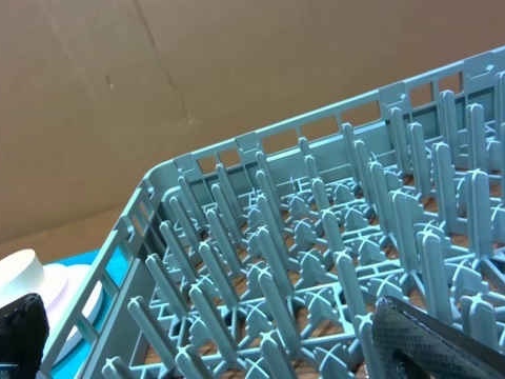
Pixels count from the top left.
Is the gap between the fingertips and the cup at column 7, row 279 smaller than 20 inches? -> yep
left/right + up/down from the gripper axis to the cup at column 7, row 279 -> 8.8 inches left / 7.0 inches down
